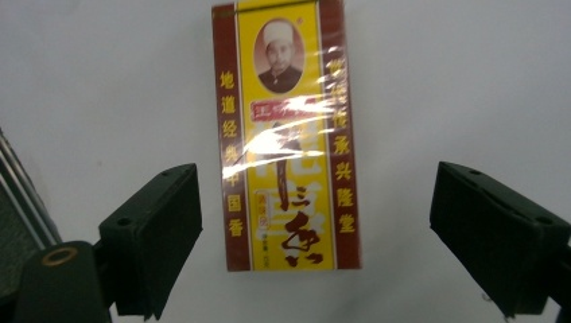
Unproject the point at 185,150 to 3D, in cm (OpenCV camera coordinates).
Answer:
(-5.4, -0.6, 15.7)

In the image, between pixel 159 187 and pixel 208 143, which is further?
pixel 208 143

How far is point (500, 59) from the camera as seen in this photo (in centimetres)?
13.5

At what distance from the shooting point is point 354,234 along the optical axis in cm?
12.2

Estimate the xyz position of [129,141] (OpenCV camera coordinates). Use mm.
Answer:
(-87, -11, 162)

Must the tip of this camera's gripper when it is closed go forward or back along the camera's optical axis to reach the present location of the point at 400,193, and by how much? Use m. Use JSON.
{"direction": "forward", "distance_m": 0.028}

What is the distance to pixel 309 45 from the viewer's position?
125mm

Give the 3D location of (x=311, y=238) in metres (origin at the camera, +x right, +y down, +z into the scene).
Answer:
(0.011, 0.033, 0.124)

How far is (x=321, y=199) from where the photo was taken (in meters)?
0.124

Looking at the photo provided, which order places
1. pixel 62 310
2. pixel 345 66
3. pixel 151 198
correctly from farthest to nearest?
pixel 345 66
pixel 151 198
pixel 62 310

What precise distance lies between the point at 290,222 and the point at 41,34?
0.183m

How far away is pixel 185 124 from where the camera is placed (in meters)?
0.158

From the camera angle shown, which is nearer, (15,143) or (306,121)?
(306,121)

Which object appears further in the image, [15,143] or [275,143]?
[15,143]

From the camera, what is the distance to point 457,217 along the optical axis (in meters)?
0.085

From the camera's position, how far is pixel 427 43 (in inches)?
5.52

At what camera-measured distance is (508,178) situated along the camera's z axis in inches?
5.31

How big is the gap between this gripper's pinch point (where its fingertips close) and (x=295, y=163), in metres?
0.015

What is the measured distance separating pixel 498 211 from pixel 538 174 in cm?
9.1

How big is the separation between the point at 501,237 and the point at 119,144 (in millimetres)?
175

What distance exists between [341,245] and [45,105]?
184 millimetres

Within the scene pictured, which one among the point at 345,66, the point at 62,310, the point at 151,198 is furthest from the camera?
the point at 345,66

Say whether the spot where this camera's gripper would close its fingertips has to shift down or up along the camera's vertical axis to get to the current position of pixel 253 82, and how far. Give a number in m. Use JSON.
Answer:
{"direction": "up", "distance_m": 0.042}

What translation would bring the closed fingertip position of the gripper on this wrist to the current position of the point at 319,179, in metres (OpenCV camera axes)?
(0.005, 0.000, 0.011)

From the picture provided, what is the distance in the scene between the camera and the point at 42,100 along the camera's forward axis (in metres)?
0.170
